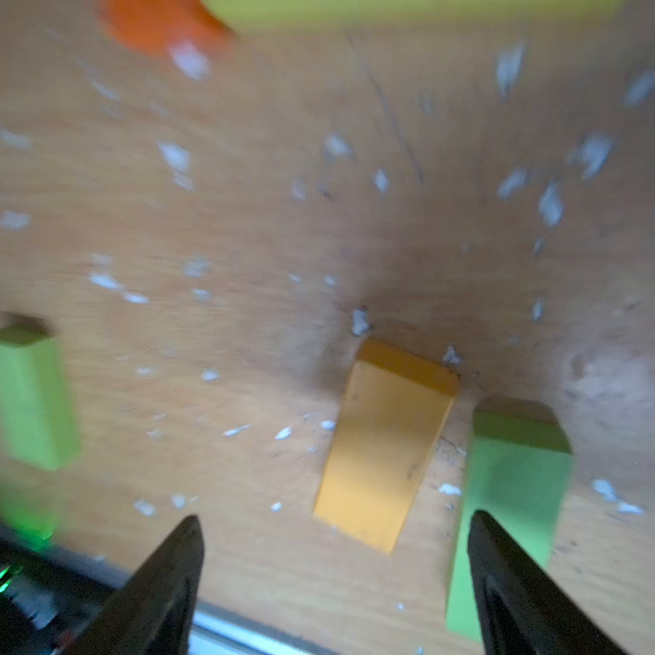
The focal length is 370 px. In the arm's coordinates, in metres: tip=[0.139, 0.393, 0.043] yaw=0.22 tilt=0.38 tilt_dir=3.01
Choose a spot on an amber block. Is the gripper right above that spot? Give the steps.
Amber block: pixel (387, 448)
Where the gripper would land: (351, 479)
Error right in the image ≈ 0.010 m
Error up in the image ≈ 0.013 m
Image right, in the arm's axes = (cos(yaw), sin(yaw)) = (cos(0.22), sin(0.22)) = (0.976, 0.218)
Image up, in the arm's axes = (-sin(yaw), cos(yaw)) = (-0.218, 0.976)
Move = error right × image right + error up × image up = 0.010 × (0.976, 0.218) + 0.013 × (-0.218, 0.976) = (0.007, 0.015) m
Goal = tip + move = (0.139, 0.393) + (0.007, 0.015) = (0.146, 0.408) m
Length of the move = √(0.007² + 0.015²) = 0.017 m
Lined up (within 0.02 m)? 0.017 < 0.02, so yes
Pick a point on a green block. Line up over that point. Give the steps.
Green block: pixel (512, 487)
Where the gripper would land: (351, 479)
Error right in the image ≈ 0.044 m
Error up in the image ≈ 0.009 m (measured parallel to the ground, though from here the point appears below the landing spot)
Image right, in the arm's axes = (cos(yaw), sin(yaw)) = (cos(0.22), sin(0.22)) = (0.976, 0.218)
Image up, in the arm's axes = (-sin(yaw), cos(yaw)) = (-0.218, 0.976)
Move = error right × image right + error up × image up = 0.044 × (0.976, 0.218) + 0.009 × (-0.218, 0.976) = (0.041, 0.018) m
Goal = tip + move = (0.139, 0.393) + (0.041, 0.018) = (0.180, 0.411) m
Length of the move = √(0.041² + 0.018²) = 0.045 m
Already lined up (within 0.02 m)? 0.045 ≥ 0.02, so no
